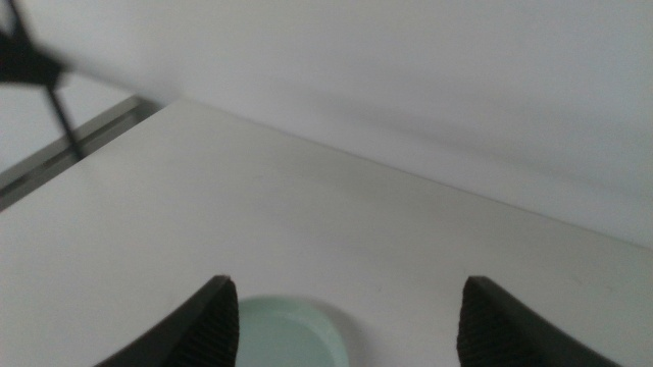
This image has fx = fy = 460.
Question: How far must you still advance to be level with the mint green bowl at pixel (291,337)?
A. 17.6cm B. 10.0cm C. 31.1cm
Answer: C.

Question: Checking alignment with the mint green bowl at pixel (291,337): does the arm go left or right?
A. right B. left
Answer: B.

